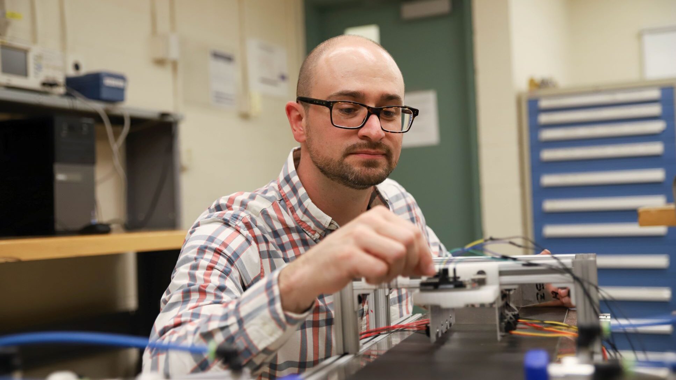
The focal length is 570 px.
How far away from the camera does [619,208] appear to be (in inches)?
107

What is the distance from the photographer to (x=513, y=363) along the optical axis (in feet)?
2.11

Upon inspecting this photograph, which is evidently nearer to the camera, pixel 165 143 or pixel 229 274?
pixel 229 274

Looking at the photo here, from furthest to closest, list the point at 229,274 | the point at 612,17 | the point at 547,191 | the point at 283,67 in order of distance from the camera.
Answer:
the point at 612,17 > the point at 283,67 > the point at 547,191 > the point at 229,274

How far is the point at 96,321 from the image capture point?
210cm

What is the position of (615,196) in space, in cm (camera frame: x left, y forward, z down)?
(-133, 274, 3)

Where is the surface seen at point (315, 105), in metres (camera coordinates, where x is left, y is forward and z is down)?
(0.05, 1.16, -0.17)

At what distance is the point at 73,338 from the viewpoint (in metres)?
0.52

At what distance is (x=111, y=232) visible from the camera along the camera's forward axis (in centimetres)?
201

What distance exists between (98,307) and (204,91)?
3.72 ft

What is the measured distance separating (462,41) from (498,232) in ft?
3.67

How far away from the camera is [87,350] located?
2.10 meters

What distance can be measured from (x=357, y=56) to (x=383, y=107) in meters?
0.12

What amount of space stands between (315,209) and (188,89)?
1787 mm

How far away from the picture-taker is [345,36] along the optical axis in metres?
1.21

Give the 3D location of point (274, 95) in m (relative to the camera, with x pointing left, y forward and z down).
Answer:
(0.37, 3.31, -0.55)

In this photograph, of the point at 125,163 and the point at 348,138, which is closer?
the point at 348,138

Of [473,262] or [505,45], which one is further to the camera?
[505,45]

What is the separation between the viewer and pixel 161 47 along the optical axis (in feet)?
8.26

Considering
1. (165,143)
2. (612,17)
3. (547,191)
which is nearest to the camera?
(165,143)

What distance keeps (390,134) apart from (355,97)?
104 mm

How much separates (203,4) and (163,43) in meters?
0.44

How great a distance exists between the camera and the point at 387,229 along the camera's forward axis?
665 mm
